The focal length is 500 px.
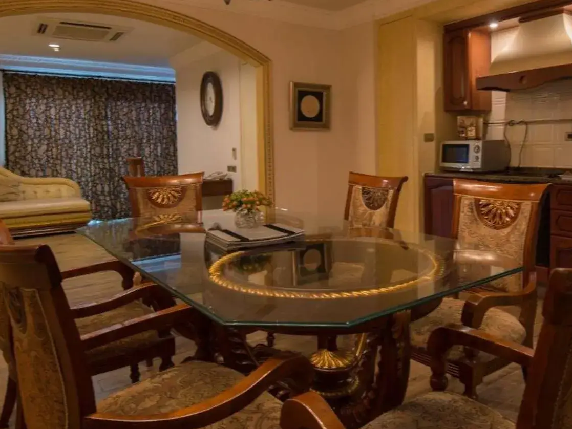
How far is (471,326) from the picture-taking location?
163cm

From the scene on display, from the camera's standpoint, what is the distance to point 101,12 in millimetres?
3902

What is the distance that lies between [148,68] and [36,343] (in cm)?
805

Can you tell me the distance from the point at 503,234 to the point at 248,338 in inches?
61.6

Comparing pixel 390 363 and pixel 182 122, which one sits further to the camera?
pixel 182 122

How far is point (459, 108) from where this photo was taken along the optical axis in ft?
13.7

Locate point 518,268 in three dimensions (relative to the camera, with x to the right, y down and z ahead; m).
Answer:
(0.79, 0.18, 1.62)

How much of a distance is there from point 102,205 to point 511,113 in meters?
6.71

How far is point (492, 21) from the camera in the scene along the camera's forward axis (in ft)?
12.6

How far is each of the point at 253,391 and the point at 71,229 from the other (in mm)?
7010

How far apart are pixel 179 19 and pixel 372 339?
327 cm

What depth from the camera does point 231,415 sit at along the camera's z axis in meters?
1.27

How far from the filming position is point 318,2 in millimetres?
4460

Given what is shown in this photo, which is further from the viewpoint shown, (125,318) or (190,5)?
(190,5)

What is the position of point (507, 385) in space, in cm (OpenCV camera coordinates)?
(104, 80, 227)

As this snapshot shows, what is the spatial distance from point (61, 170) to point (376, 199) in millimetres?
6753

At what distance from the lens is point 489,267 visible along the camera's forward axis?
5.41ft

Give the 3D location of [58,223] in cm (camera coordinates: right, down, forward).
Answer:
(-301, 10, 736)

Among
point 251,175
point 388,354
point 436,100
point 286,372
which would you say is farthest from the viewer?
point 251,175

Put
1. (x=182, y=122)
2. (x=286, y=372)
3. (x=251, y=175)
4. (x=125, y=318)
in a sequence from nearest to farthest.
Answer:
1. (x=286, y=372)
2. (x=125, y=318)
3. (x=251, y=175)
4. (x=182, y=122)

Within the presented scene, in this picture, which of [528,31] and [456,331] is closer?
[456,331]

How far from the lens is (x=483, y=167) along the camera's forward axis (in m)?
3.86

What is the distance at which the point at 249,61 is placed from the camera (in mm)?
4531
